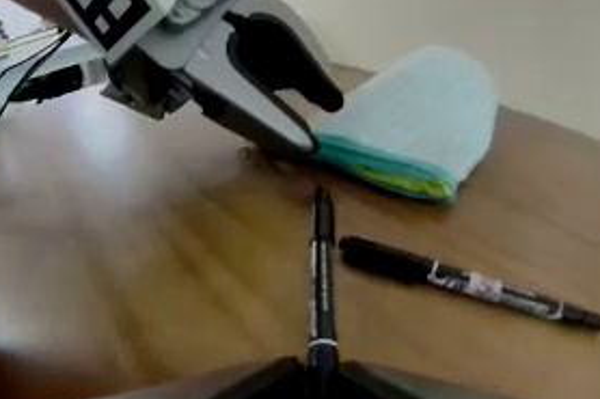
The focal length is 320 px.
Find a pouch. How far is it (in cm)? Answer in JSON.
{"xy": [419, 126], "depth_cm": 24.1}
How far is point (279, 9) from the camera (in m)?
0.219
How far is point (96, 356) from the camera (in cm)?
11.5
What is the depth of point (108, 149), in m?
0.277
